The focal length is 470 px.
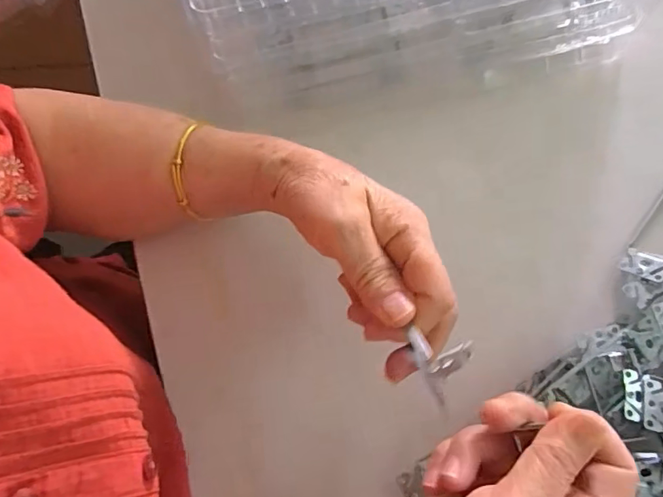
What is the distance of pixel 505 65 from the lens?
14.84 inches

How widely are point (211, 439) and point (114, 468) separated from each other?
12.0cm

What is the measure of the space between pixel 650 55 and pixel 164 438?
491 mm

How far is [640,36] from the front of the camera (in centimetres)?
38.5

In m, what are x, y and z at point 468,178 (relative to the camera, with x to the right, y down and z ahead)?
(0.111, -0.056, 0.373)

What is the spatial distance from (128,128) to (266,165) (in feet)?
0.320

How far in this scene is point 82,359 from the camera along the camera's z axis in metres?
0.236

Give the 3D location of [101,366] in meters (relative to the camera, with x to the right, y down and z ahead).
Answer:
(-0.114, 0.059, 0.243)

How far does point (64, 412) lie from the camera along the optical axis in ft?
0.725

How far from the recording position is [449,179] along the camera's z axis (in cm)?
37.5

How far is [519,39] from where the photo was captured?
0.364 meters

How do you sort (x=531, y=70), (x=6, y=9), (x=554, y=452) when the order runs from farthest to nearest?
(x=6, y=9) > (x=531, y=70) > (x=554, y=452)

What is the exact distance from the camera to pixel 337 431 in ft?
1.142

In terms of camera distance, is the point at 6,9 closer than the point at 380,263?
No

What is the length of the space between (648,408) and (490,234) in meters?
0.158

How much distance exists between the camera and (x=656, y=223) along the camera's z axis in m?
0.365

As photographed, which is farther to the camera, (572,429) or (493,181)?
(493,181)

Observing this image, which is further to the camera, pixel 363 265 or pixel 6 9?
pixel 6 9

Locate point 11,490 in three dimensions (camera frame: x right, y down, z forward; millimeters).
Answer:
(-132, 100, 204)

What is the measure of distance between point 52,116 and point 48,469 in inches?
8.64

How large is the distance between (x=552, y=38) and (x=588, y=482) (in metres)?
0.321

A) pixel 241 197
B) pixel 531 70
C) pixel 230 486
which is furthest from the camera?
pixel 531 70

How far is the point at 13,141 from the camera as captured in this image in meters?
0.303
